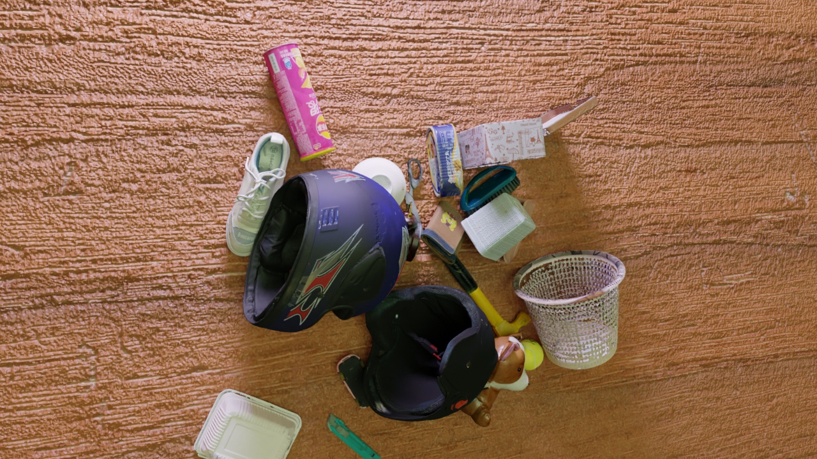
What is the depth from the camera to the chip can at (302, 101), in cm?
110.7
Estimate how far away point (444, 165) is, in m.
1.17
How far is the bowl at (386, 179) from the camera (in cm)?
115.2
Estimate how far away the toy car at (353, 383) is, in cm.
117.6
